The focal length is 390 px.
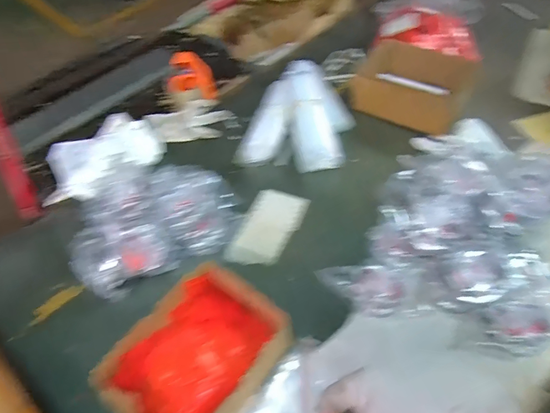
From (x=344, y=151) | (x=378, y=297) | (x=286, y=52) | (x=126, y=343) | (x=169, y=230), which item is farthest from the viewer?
(x=286, y=52)

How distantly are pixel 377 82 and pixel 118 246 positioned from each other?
574 mm

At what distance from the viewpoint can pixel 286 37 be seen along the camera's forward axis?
157.7 centimetres

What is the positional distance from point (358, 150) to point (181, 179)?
1.075ft

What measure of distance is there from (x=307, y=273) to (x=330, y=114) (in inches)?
12.80

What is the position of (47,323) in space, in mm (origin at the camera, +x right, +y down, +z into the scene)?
(-364, 187, 629)

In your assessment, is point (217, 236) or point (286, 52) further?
point (286, 52)

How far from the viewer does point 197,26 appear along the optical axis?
134.2 cm

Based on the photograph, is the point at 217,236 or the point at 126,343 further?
the point at 217,236

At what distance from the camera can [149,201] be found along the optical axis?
0.654 m

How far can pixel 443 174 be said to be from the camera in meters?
0.631

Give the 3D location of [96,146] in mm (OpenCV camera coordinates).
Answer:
(-352, -117, 772)

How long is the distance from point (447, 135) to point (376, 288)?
352 mm

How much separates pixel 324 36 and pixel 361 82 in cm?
31.2

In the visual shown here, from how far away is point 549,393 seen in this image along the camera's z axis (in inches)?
18.90

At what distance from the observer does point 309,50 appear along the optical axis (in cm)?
106.6

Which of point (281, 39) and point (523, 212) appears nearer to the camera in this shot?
point (523, 212)

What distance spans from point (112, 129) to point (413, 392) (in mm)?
714

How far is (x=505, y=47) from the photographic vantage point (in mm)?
1018

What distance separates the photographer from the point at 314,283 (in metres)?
0.630

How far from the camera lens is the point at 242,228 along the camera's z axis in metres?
0.691

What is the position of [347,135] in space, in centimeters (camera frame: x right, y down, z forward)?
(14.0, -13.7, 75.1)

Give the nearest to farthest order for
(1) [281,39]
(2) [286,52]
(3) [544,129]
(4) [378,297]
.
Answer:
(4) [378,297]
(3) [544,129]
(2) [286,52]
(1) [281,39]
